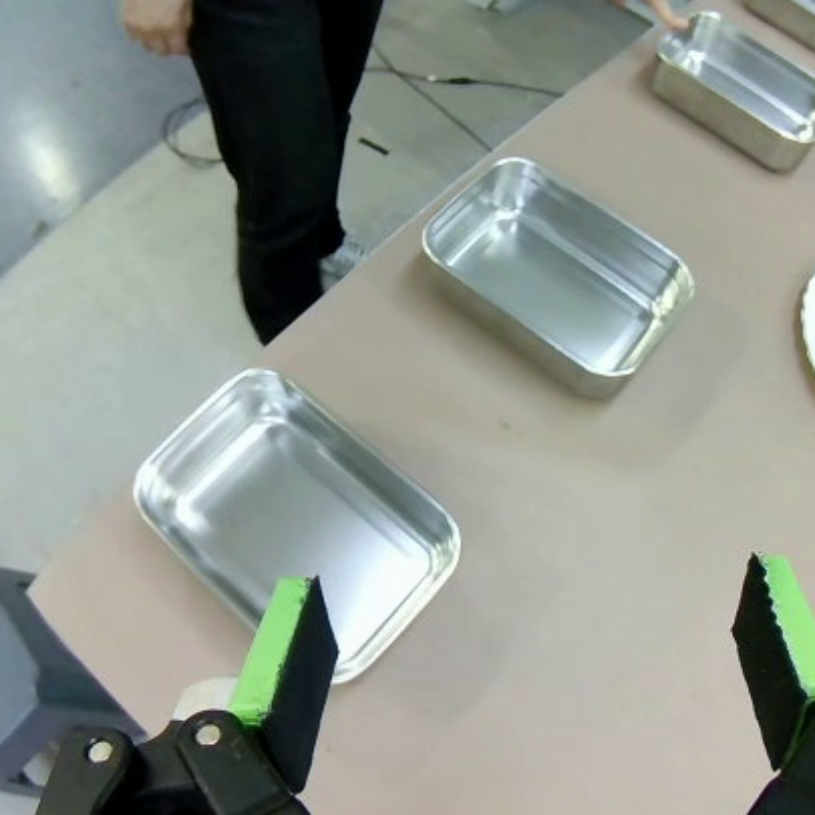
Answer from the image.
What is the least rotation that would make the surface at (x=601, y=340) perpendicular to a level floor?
89°

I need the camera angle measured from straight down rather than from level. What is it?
24°

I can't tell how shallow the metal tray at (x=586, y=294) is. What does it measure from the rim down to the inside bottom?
5 cm

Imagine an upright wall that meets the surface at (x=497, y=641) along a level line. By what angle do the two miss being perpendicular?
0°

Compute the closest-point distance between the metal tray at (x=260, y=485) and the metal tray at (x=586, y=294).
13 cm

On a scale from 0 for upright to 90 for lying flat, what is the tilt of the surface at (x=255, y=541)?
88°

